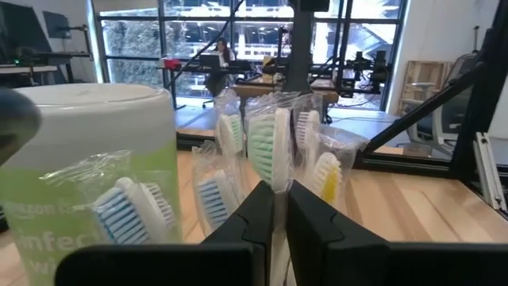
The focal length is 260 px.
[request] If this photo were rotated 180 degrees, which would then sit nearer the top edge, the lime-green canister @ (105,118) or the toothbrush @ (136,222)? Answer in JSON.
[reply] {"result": "the toothbrush"}
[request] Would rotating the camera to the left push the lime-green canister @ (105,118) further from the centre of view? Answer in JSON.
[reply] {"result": "no"}
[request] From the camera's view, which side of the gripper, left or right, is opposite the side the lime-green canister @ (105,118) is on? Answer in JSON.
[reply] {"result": "right"}
